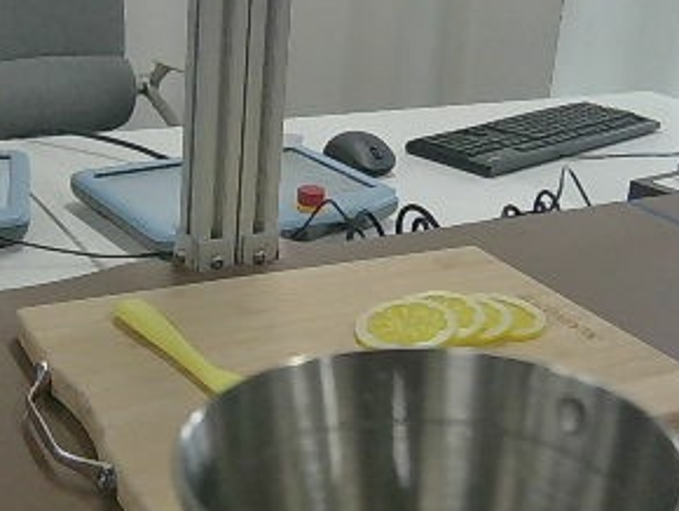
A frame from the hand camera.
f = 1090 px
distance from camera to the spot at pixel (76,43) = 242.9 cm
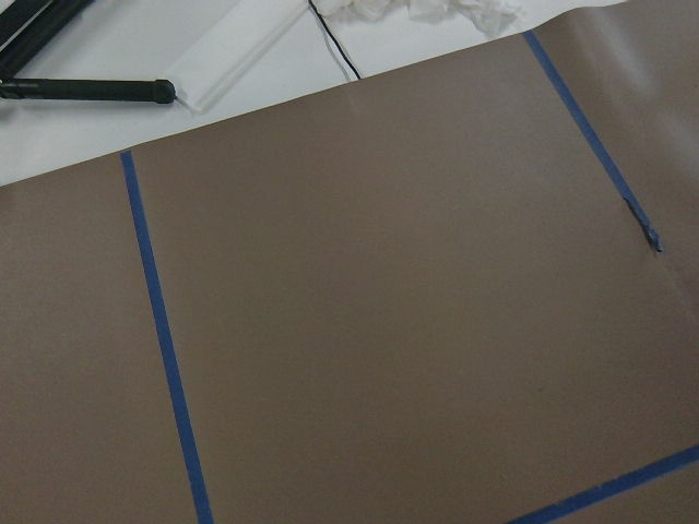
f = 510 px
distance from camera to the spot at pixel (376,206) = 43.8 cm
